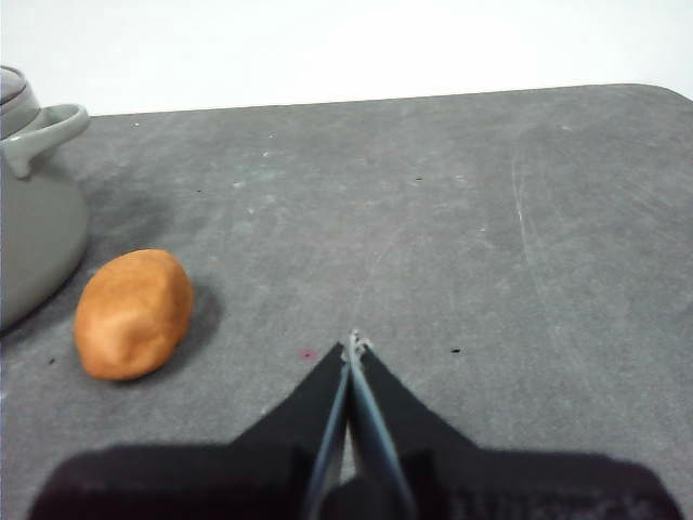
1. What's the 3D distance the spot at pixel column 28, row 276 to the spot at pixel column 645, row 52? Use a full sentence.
The Euclidean distance from the spot at pixel column 28, row 276 to the spot at pixel column 645, row 52 measures 30 in.
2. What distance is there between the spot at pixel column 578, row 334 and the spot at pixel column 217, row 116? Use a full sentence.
The real-world distance between the spot at pixel column 578, row 334 and the spot at pixel column 217, row 116 is approximately 23 in.
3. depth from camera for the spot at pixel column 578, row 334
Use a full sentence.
The camera depth at the spot at pixel column 578, row 334 is 12 in.
